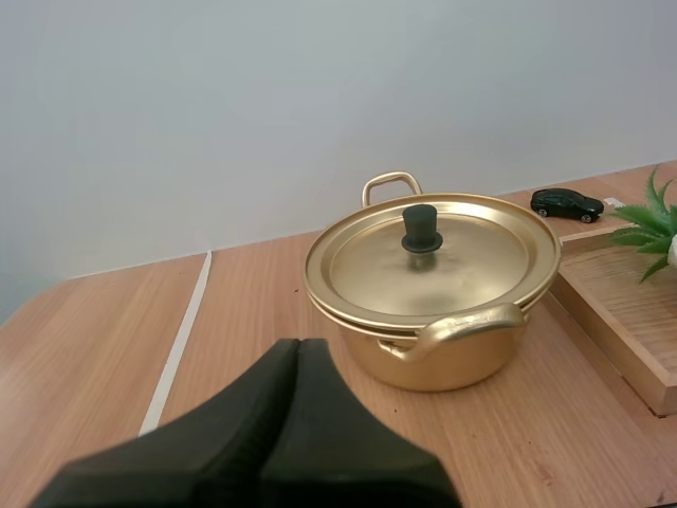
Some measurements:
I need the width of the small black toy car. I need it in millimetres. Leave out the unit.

30

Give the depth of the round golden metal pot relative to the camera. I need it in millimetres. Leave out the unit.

195

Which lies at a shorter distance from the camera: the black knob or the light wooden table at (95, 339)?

black knob

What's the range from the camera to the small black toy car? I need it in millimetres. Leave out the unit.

414

